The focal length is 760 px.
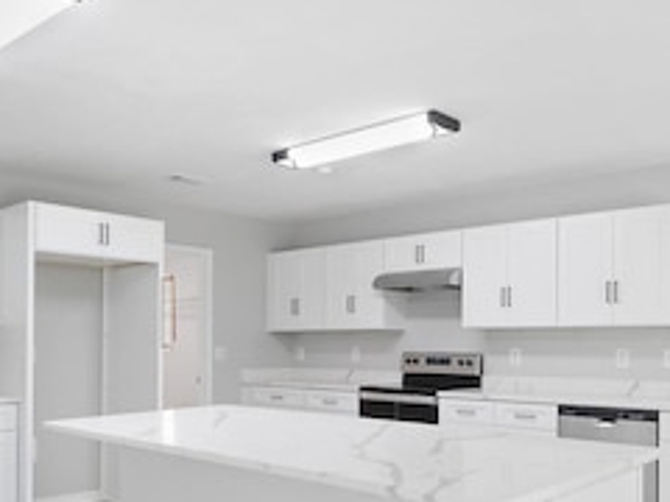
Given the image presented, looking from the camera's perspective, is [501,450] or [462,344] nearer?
[501,450]

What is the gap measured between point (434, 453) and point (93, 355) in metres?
4.11

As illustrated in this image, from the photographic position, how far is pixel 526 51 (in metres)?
3.20

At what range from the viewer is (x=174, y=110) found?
156 inches

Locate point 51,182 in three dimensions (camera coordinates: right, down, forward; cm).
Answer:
(-207, -47, 563)

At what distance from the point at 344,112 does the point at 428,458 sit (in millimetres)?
2205

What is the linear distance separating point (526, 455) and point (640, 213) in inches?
117

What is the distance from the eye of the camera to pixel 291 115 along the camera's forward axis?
4.06 metres

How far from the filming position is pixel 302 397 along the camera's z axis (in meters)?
6.31

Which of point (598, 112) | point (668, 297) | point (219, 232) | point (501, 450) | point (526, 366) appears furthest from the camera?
point (219, 232)

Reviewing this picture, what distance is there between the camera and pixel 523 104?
152 inches

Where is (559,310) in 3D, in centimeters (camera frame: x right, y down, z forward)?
(152, 43, 516)

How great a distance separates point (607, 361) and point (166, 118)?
3.30 meters

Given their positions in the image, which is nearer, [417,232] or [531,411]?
[531,411]

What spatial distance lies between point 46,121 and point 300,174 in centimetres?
178

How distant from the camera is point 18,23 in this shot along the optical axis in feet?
9.04

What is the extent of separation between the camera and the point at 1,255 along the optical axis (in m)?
4.99

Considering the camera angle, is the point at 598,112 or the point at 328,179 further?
the point at 328,179

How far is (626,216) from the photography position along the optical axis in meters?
4.94

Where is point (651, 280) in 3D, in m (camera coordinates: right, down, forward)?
(1.98, 0.21, 4.80)

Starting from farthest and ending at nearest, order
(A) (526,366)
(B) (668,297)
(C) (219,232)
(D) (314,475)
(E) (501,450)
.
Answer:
(C) (219,232)
(A) (526,366)
(B) (668,297)
(E) (501,450)
(D) (314,475)

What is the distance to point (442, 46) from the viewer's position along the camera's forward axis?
316cm

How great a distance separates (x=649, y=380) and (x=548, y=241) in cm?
114
